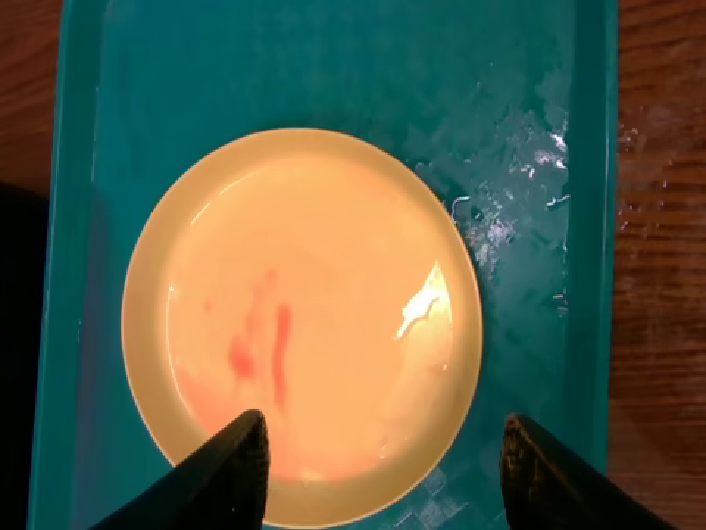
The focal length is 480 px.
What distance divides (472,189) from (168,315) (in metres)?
0.175

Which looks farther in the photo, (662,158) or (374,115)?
(374,115)

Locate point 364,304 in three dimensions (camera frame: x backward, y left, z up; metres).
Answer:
(-0.229, -0.006, -0.019)

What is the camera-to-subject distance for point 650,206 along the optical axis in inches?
7.57

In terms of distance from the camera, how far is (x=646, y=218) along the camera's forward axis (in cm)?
19.3

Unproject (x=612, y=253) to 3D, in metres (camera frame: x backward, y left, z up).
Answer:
(-0.184, -0.104, 0.004)

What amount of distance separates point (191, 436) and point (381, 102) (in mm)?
198

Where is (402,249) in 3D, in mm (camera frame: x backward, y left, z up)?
(-223, -23, 7)

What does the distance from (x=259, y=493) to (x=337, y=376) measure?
142mm

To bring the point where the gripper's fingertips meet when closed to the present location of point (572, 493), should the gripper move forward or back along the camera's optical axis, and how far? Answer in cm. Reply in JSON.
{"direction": "back", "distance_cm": 3.4}

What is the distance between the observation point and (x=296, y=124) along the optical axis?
0.249 meters

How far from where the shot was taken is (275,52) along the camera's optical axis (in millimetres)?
255

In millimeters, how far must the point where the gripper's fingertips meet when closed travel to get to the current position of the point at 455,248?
127

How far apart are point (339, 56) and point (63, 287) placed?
0.206 meters

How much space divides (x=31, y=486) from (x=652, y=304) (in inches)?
13.29

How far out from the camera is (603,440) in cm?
18.5

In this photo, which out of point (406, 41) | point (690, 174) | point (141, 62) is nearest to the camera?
point (690, 174)

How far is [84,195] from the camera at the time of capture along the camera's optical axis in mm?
294

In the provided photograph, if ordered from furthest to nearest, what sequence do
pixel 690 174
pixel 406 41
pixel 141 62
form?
1. pixel 141 62
2. pixel 406 41
3. pixel 690 174

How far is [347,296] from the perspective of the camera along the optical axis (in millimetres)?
232

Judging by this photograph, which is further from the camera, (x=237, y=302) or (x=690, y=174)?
(x=237, y=302)

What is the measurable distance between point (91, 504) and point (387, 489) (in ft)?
0.611

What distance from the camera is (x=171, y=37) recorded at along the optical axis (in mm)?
279

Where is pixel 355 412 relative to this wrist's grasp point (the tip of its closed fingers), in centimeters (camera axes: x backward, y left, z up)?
(-13.4, 0.4, -3.6)

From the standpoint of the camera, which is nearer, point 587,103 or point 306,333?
point 587,103

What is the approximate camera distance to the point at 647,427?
0.190 metres

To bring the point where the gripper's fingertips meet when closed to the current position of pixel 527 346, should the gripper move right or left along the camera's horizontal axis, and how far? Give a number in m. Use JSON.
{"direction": "right", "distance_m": 0.071}
